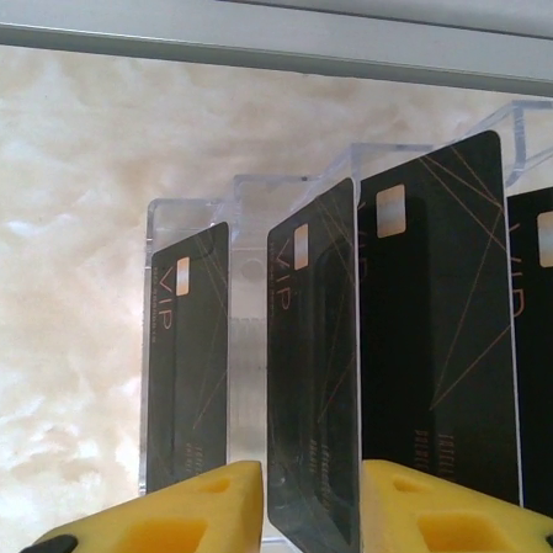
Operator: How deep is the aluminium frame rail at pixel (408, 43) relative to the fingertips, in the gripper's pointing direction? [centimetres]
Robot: 17.2cm
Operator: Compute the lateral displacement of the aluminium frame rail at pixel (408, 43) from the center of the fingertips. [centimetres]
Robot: right by 4.4cm
